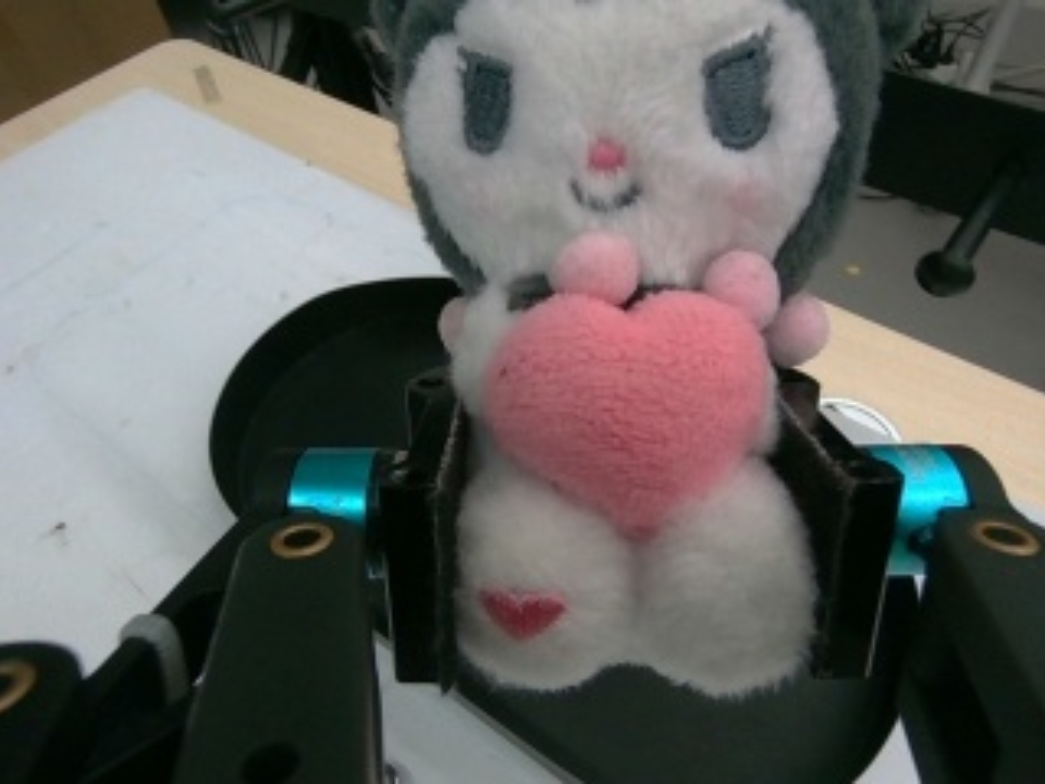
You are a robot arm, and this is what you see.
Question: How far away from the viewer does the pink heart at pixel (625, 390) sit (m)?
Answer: 0.072

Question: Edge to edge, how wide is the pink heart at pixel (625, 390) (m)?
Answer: 0.028

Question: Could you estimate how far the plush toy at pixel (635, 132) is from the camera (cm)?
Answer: 7.6

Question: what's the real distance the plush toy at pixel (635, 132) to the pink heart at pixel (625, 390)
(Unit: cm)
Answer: 2.8

